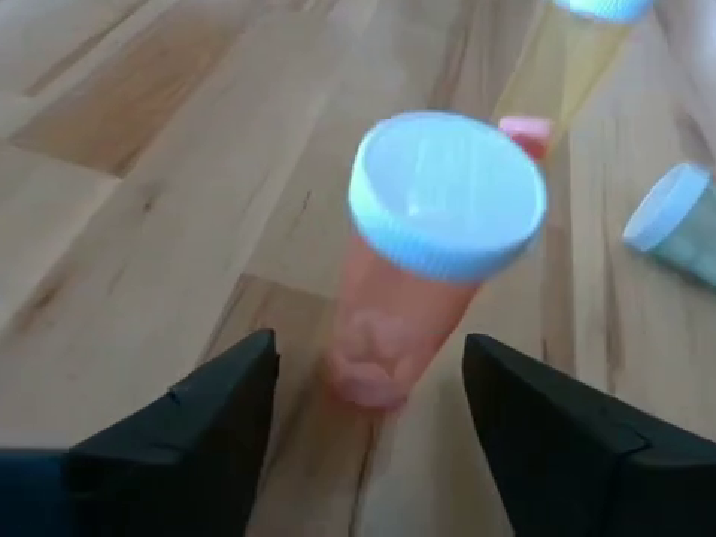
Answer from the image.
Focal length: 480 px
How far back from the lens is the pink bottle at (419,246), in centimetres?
5.9 centimetres.
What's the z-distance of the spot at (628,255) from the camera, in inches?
5.9 inches.
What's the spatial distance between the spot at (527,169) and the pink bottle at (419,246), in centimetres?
1.9 centimetres.
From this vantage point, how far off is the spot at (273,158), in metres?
0.151 metres.
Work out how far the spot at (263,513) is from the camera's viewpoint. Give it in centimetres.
9.1 centimetres.
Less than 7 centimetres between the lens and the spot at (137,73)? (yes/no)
No.
